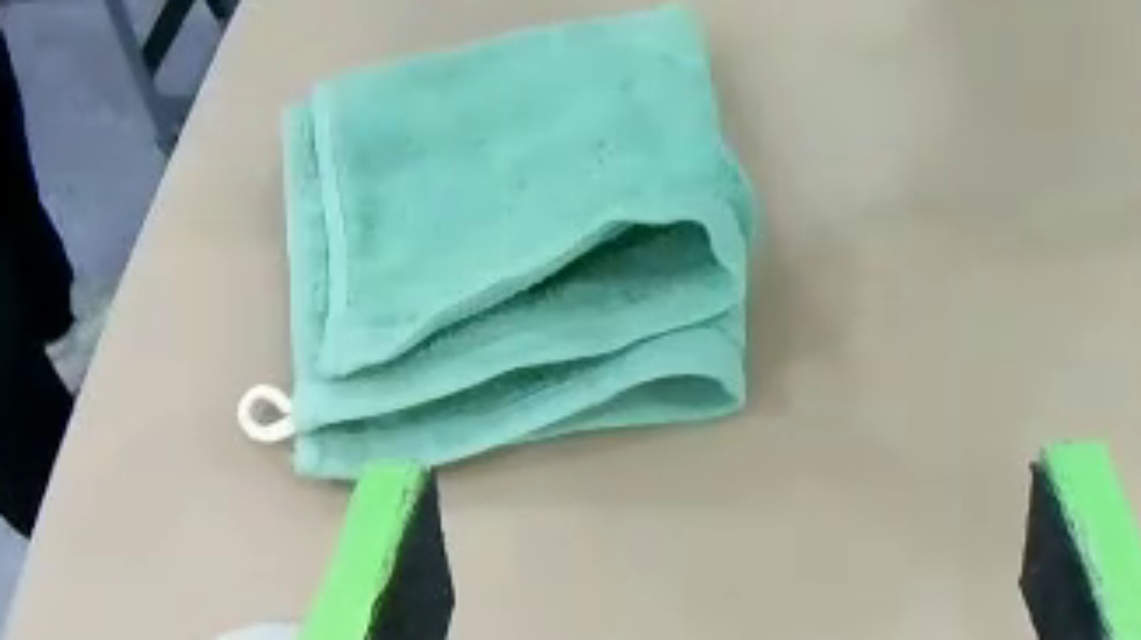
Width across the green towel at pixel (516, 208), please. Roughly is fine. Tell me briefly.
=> In reality, the green towel at pixel (516, 208) is 0.18m wide.
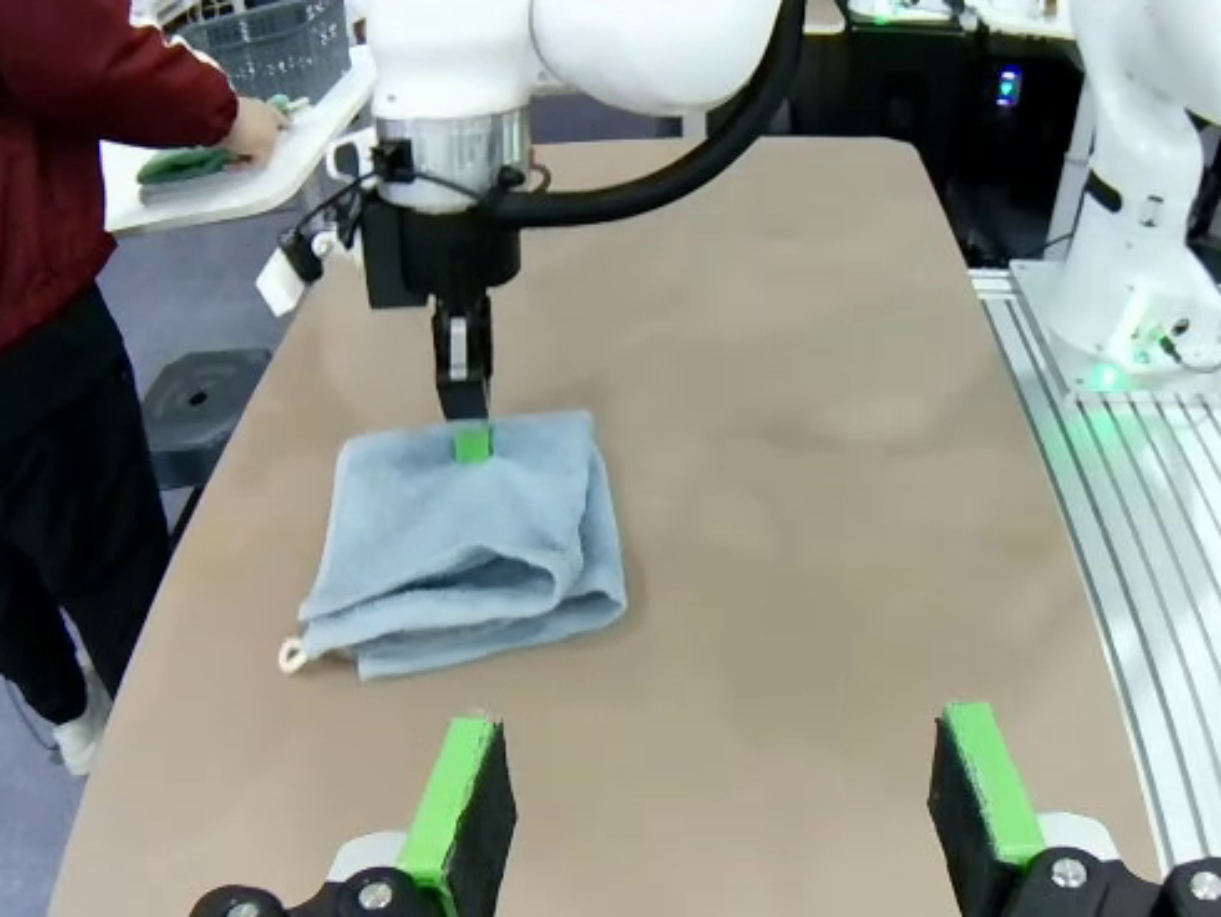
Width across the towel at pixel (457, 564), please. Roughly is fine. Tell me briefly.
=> In reality, the towel at pixel (457, 564) is 0.18m wide.
